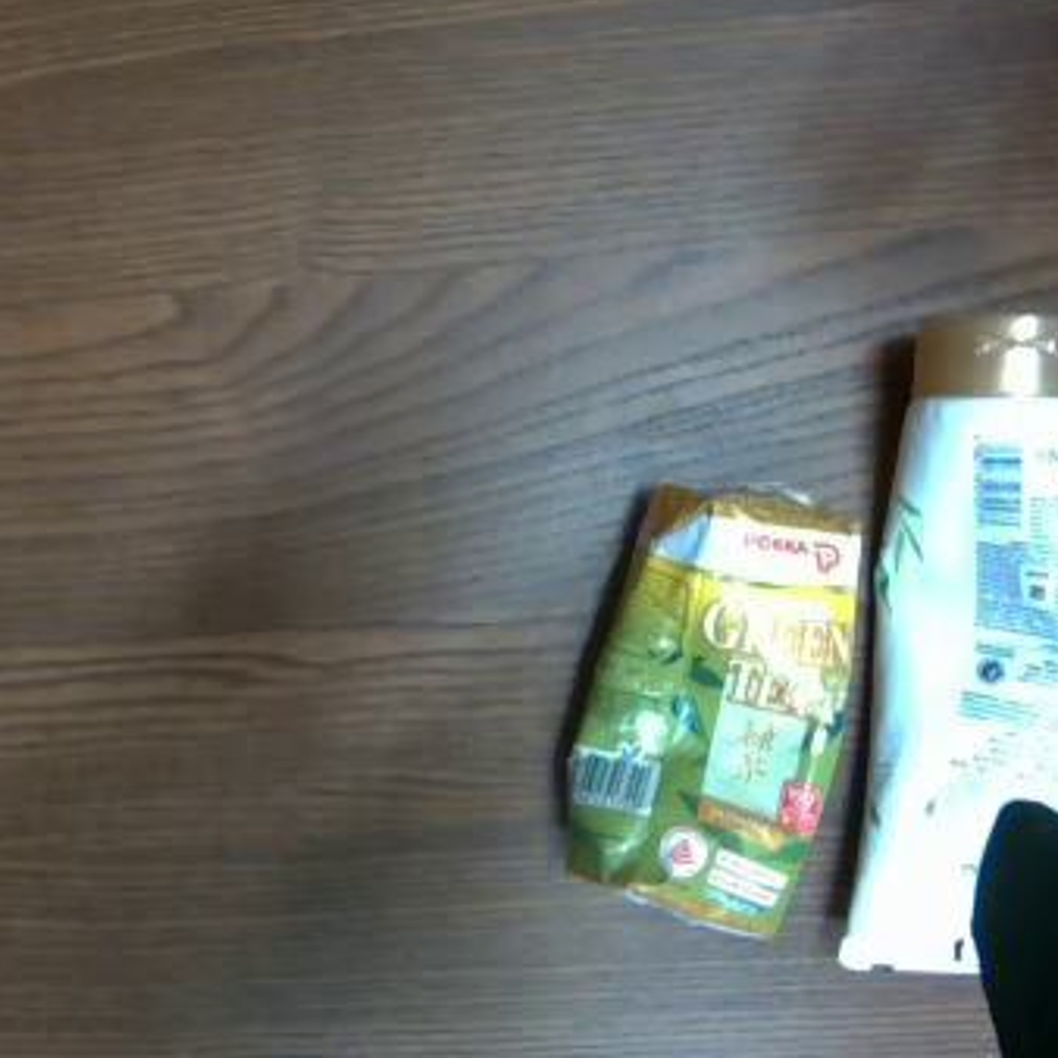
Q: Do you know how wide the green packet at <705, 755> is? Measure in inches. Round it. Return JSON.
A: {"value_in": 3}
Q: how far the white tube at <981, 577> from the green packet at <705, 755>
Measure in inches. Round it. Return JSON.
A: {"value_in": 4}
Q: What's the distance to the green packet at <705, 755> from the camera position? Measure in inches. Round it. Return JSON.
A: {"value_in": 12}
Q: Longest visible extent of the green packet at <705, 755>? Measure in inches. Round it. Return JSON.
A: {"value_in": 5}
